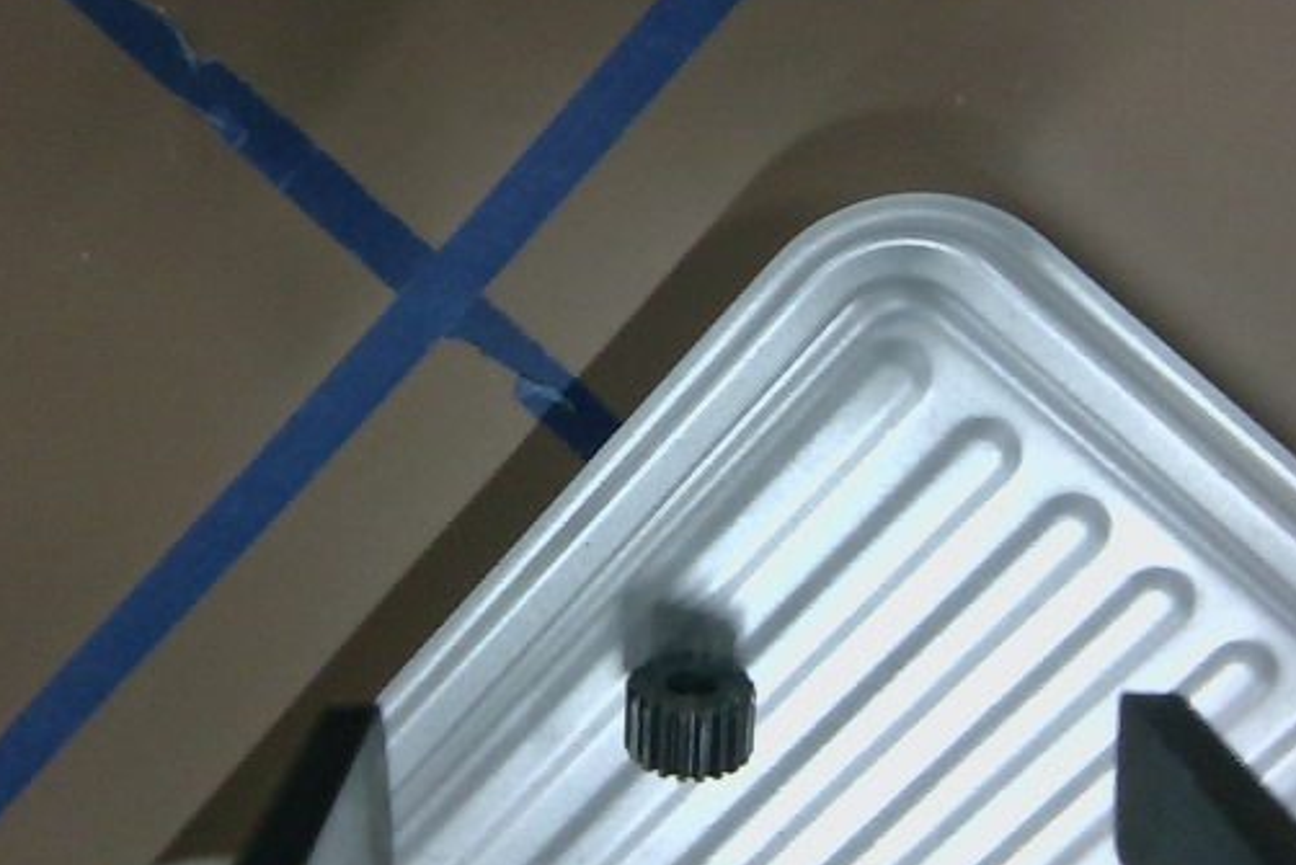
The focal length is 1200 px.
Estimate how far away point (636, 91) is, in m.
0.189
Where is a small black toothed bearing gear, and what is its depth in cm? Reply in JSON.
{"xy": [688, 695], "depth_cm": 19.7}
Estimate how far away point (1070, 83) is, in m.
0.185
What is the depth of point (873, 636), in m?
0.205
